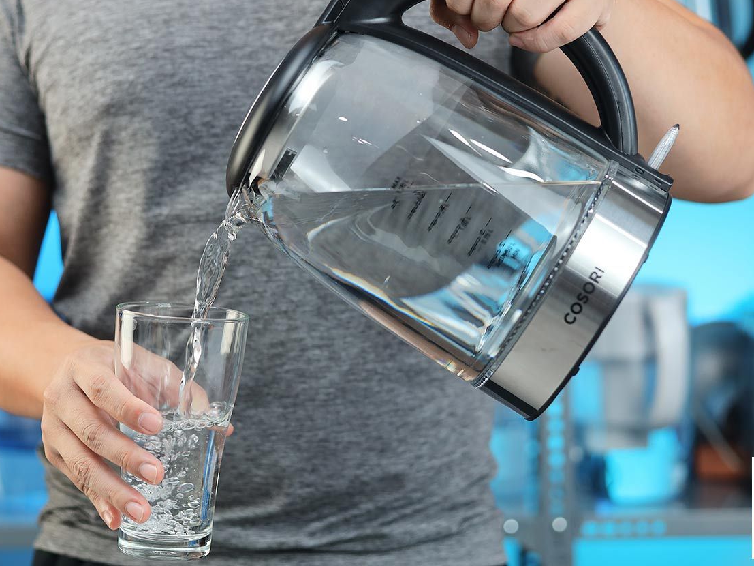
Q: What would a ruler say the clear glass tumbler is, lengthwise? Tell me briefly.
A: Measured end to end, the clear glass tumbler is approximately 135 millimeters.
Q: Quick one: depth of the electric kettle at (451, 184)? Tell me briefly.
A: Measured from the camera, the electric kettle at (451, 184) is 693 millimeters away.
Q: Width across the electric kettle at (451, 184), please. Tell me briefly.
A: Side to side, the width of the electric kettle at (451, 184) is about 207 millimeters.
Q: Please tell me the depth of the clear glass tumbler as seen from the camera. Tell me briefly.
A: Measured from the camera, the clear glass tumbler is 745 millimeters away.
